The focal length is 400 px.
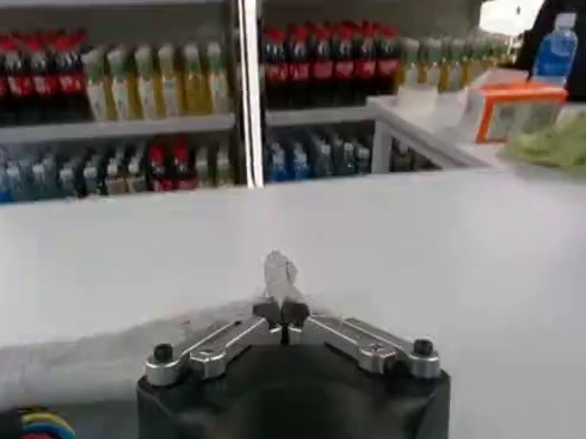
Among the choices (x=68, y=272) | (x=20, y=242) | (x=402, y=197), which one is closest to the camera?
(x=68, y=272)

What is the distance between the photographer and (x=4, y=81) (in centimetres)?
108.1

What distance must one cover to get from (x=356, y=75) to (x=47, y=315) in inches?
45.72

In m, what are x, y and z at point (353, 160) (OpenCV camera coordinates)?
(0.205, -0.201, 1.365)

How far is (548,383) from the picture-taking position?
0.262m

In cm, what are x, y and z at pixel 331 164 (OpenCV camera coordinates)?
(12.7, -18.7, 135.4)

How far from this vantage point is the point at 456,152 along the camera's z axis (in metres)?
0.722

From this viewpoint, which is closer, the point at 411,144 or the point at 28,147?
the point at 411,144

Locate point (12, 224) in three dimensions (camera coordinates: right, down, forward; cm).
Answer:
(-33.3, 0.6, 44.7)

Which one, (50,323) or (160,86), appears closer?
(50,323)

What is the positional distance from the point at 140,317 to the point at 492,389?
25.7cm

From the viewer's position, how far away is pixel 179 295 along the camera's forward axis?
0.334 metres

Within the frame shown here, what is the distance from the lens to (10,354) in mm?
269

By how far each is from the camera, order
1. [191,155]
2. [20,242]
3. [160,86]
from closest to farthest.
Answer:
1. [20,242]
2. [160,86]
3. [191,155]

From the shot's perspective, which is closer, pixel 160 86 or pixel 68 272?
pixel 68 272

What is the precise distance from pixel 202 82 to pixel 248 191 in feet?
2.564

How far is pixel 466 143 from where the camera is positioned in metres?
0.741

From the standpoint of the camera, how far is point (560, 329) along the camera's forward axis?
30.7 centimetres

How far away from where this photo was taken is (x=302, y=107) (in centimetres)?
126.3

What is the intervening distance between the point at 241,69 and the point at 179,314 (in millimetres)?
909

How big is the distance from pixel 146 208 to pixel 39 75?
2.970 feet

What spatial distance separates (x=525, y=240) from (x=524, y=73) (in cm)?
49.5

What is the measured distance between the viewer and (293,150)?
4.625 ft
